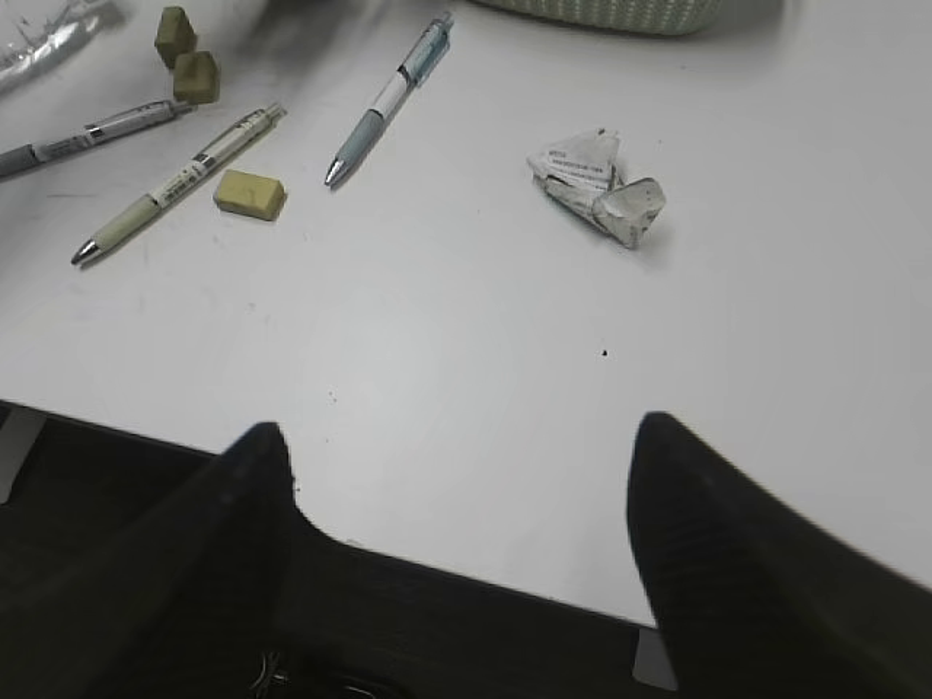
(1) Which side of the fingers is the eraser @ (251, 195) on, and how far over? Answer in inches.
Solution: 4.3 to the left
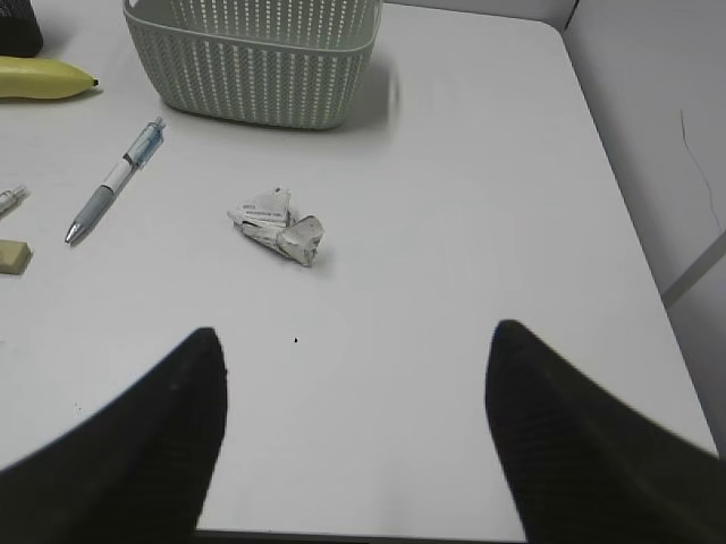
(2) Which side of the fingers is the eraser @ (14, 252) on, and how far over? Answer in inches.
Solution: 9.1 to the left
